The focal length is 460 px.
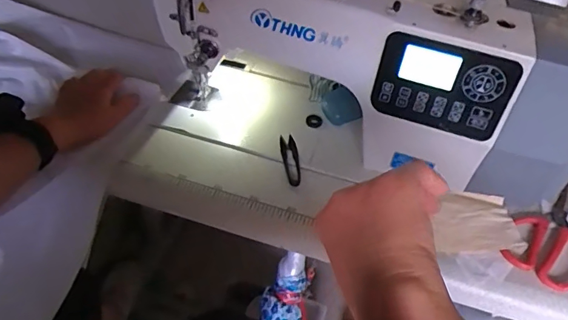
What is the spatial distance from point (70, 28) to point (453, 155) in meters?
0.706

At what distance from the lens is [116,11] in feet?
3.836

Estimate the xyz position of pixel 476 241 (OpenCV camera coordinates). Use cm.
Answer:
(23.9, 10.1, 57.3)

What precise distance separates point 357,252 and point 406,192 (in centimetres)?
5.0

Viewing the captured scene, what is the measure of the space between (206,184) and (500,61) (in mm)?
387

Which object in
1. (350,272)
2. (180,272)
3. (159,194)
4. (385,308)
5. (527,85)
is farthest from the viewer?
(180,272)

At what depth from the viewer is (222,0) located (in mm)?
564

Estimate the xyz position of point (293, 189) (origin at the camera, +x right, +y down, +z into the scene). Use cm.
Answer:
(1.2, 4.0, 62.5)

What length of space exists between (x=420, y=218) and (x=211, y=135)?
0.448 m

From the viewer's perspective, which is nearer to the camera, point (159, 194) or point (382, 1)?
point (382, 1)

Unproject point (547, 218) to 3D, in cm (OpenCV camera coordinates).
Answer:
(34.8, 7.8, 61.0)

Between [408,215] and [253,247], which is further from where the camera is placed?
[253,247]

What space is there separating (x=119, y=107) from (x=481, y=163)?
20.10 inches

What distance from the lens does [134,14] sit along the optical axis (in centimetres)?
116.0

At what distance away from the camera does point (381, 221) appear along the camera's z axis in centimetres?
28.3

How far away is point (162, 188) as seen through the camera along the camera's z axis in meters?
0.630

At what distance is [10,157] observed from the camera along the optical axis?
55.0 centimetres

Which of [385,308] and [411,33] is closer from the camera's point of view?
[385,308]

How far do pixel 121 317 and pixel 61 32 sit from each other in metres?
0.668

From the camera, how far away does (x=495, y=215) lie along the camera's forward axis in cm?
59.7

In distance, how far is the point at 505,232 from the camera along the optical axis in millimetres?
580

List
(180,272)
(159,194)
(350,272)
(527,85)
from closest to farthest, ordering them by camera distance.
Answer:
(350,272) → (527,85) → (159,194) → (180,272)

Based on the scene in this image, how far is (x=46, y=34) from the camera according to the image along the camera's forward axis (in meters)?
0.866
